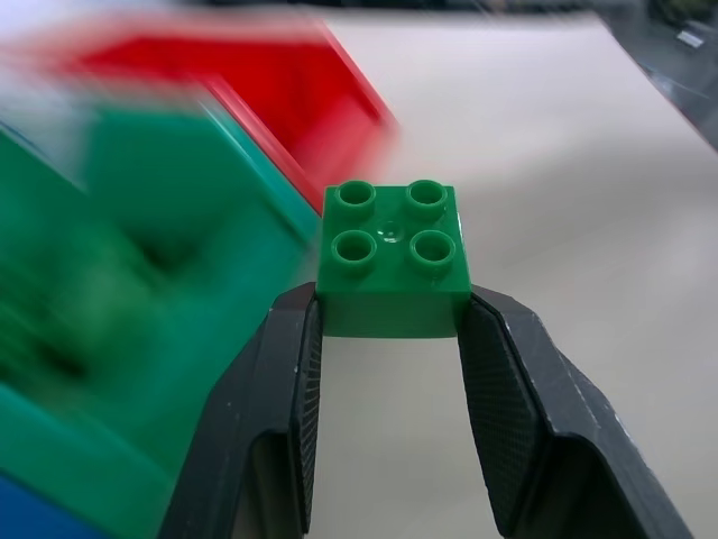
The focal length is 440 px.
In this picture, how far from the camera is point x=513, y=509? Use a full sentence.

The z-distance from the camera to point x=513, y=509 is 6.5 centimetres.

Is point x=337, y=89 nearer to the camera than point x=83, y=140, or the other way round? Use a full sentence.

Of point x=83, y=140 and point x=337, y=89, the lower depth value goes to point x=83, y=140.

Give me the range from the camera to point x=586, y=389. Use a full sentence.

Measured from the camera, point x=586, y=389 is 6.3 centimetres away.

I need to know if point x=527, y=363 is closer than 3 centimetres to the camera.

No

